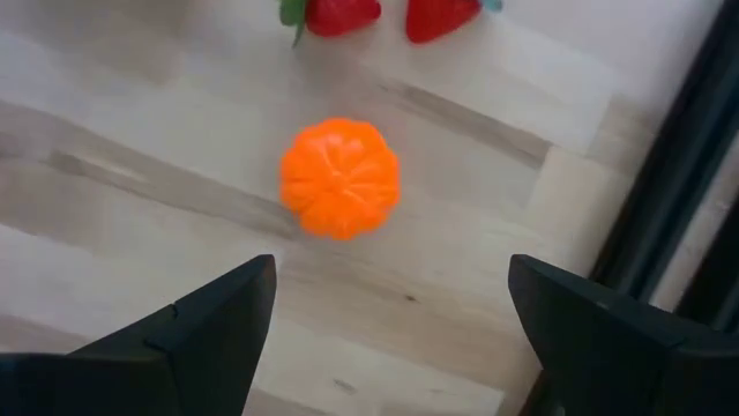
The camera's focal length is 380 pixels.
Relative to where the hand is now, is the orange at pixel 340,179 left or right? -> Left
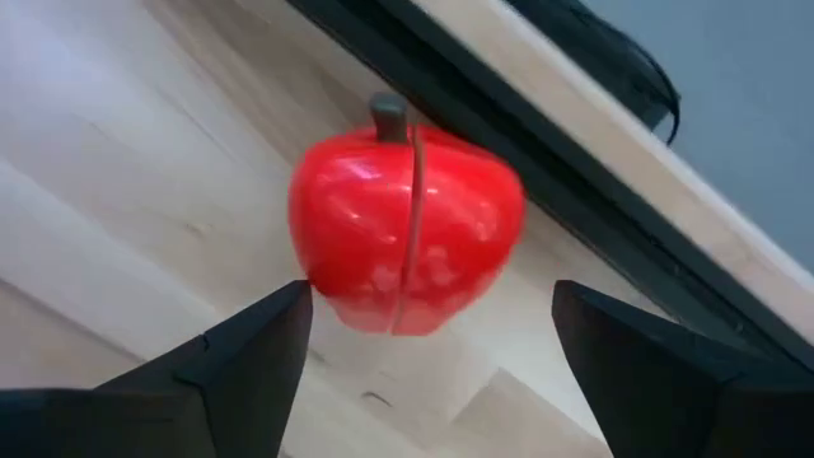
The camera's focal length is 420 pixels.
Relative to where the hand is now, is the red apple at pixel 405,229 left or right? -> Left
